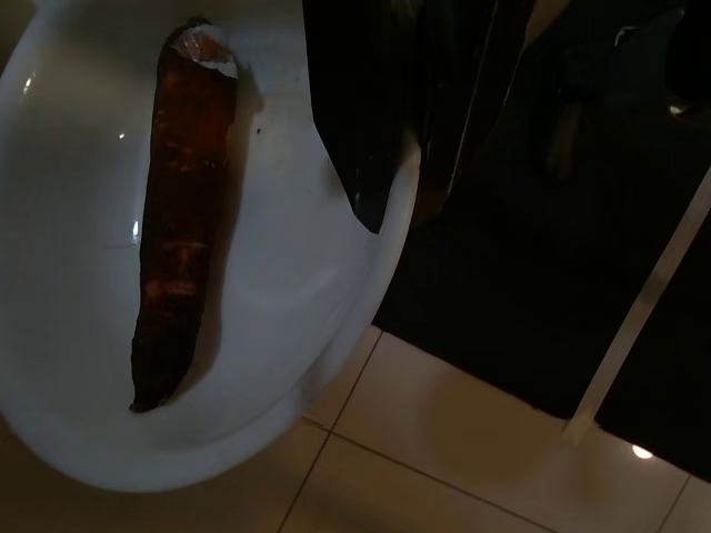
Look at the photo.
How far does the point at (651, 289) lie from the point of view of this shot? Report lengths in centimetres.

Close to 69.5cm.

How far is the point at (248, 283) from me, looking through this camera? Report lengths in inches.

It's 5.2in away.

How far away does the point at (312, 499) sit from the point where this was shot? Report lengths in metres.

Estimated at 0.727m.

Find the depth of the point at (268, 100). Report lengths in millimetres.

The camera is 145mm from the point at (268, 100).

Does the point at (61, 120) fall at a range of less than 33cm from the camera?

Yes

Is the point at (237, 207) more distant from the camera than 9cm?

Yes

